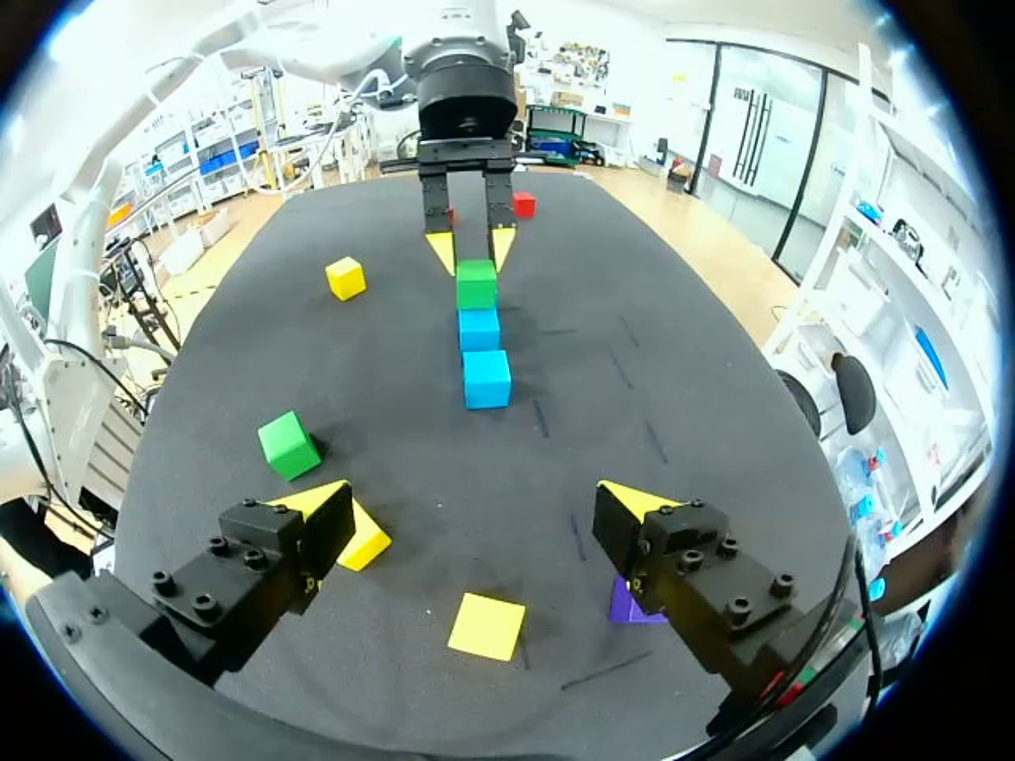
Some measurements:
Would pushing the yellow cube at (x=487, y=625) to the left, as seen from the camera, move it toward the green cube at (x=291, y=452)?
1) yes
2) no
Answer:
1
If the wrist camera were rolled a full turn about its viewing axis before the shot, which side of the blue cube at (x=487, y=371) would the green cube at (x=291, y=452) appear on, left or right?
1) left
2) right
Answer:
1
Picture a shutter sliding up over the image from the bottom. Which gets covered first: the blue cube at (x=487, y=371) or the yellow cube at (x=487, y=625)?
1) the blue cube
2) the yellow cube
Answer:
2
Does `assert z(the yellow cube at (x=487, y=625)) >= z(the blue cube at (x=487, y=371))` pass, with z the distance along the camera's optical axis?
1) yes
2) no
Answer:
2
